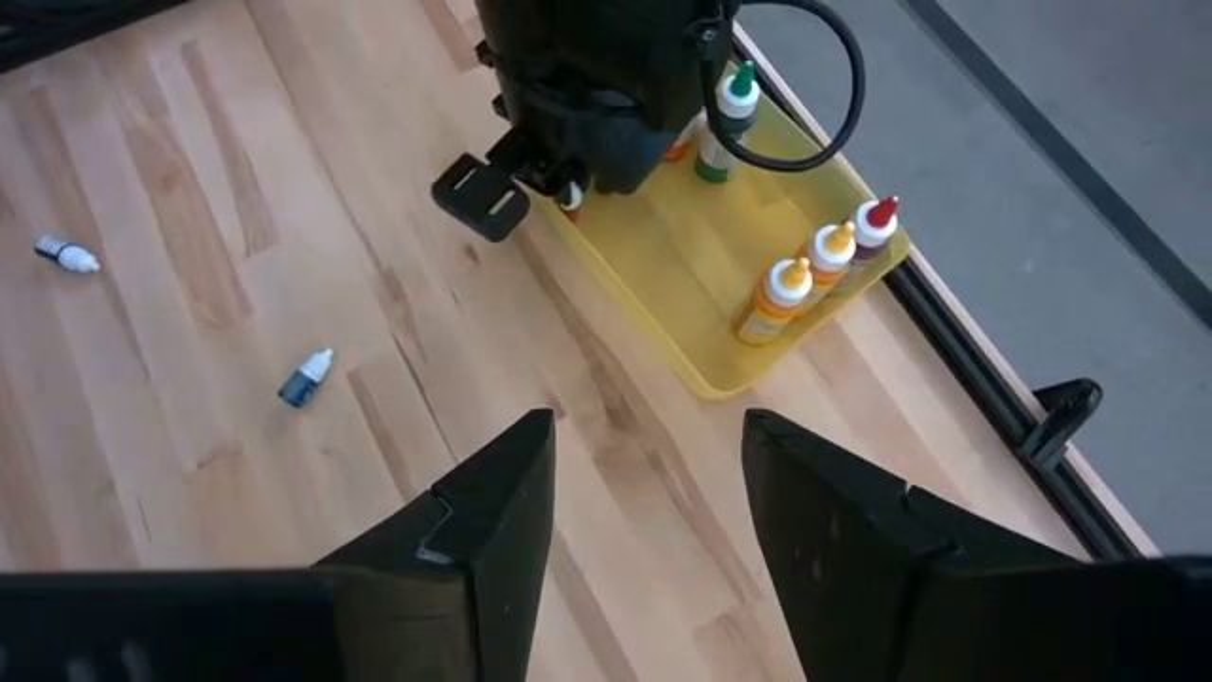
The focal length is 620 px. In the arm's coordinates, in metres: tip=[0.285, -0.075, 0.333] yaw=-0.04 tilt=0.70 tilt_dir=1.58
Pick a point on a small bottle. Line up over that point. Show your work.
Small bottle: pixel (784, 287)
Going straight down, the gripper lands at: (638, 524)
Offset right in the image ≈ 0.095 m
Offset up in the image ≈ 0.139 m
Image right, in the arm's axes = (cos(yaw), sin(yaw)) = (cos(-0.04), sin(-0.04)) = (0.999, -0.040)
Image up, in the arm's axes = (-sin(yaw), cos(yaw)) = (0.040, 0.999)
Move = offset right × image right + offset up × image up = 0.095 × (0.999, -0.040) + 0.139 × (0.040, 0.999) = (0.100, 0.135) m
Goal = tip + move = (0.285, -0.075) + (0.100, 0.135) = (0.385, 0.060) m
Length of the move = √(0.100² + 0.135²) = 0.168 m
Lined up before the move (within 0.02 m)? 0.168 ≥ 0.02, so no
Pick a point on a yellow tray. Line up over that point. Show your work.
Yellow tray: pixel (678, 243)
Going straight down, the gripper lands at: (638, 524)
Offset right in the image ≈ 0.037 m
Offset up in the image ≈ 0.219 m
Image right, in the arm's axes = (cos(yaw), sin(yaw)) = (cos(-0.04), sin(-0.04)) = (0.999, -0.040)
Image up, in the arm's axes = (-sin(yaw), cos(yaw)) = (0.040, 0.999)
Move = offset right × image right + offset up × image up = 0.037 × (0.999, -0.040) + 0.219 × (0.040, 0.999) = (0.046, 0.217) m
Goal = tip + move = (0.285, -0.075) + (0.046, 0.217) = (0.331, 0.142) m
Length of the move = √(0.046² + 0.217²) = 0.222 m
Lined up before the move (within 0.02 m)? 0.222 ≥ 0.02, so no
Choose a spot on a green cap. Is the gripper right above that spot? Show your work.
Green cap: pixel (743, 82)
Going straight down, the gripper lands at: (638, 524)
Offset right in the image ≈ 0.078 m
Offset up in the image ≈ 0.288 m
Image right, in the arm's axes = (cos(yaw), sin(yaw)) = (cos(-0.04), sin(-0.04)) = (0.999, -0.040)
Image up, in the arm's axes = (-sin(yaw), cos(yaw)) = (0.040, 0.999)
Move = offset right × image right + offset up × image up = 0.078 × (0.999, -0.040) + 0.288 × (0.040, 0.999) = (0.089, 0.285) m
Goal = tip + move = (0.285, -0.075) + (0.089, 0.285) = (0.374, 0.210) m
Length of the move = √(0.089² + 0.285²) = 0.299 m
Lined up (within 0.02 m)? 0.299 ≥ 0.02, so no
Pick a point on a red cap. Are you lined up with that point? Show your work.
Red cap: pixel (881, 215)
Going straight down, the gripper lands at: (638, 524)
Offset right in the image ≈ 0.161 m
Offset up in the image ≈ 0.187 m
Image right, in the arm's axes = (cos(yaw), sin(yaw)) = (cos(-0.04), sin(-0.04)) = (0.999, -0.040)
Image up, in the arm's axes = (-sin(yaw), cos(yaw)) = (0.040, 0.999)
Move = offset right × image right + offset up × image up = 0.161 × (0.999, -0.040) + 0.187 × (0.040, 0.999) = (0.168, 0.180) m
Goal = tip + move = (0.285, -0.075) + (0.168, 0.180) = (0.453, 0.105) m
Length of the move = √(0.168² + 0.180²) = 0.246 m
Lined up (within 0.02 m)? 0.246 ≥ 0.02, so no
